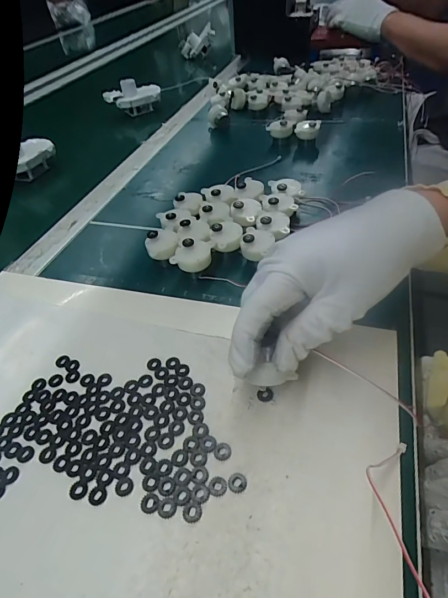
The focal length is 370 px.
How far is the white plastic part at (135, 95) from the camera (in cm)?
69.1
